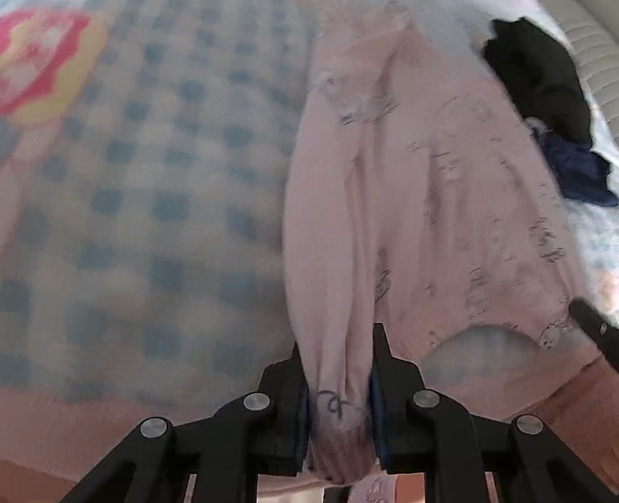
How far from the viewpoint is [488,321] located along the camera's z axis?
0.202 m

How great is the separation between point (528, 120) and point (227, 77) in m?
0.501

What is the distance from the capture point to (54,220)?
4.26 inches

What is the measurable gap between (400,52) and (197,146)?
0.768 feet

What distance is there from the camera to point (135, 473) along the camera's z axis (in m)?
0.056

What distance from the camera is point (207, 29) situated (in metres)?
0.192

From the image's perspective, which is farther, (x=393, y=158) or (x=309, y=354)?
(x=393, y=158)

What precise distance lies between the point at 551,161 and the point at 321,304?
1.610 ft

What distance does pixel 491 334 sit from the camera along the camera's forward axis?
0.206 metres

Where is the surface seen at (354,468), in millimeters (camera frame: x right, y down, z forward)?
(13, 67, 89)

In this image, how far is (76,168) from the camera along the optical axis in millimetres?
120

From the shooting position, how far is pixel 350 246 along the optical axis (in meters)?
0.130

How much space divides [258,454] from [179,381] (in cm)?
5.8

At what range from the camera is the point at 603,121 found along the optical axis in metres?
0.607

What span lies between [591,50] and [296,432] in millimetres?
1245

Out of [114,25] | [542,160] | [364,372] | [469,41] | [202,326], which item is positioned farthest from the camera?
[469,41]

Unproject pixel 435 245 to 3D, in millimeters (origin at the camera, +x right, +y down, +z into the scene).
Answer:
(76, -3, 197)

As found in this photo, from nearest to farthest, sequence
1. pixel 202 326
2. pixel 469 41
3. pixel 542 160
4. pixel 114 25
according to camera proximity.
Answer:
pixel 202 326
pixel 114 25
pixel 542 160
pixel 469 41

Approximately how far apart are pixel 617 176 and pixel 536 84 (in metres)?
0.313

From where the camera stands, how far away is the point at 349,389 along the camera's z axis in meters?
0.095

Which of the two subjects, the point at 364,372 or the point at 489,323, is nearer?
the point at 364,372

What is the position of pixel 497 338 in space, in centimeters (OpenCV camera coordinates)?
(13.1, 6.2, 20.8)

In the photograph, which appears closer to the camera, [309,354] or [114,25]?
[309,354]
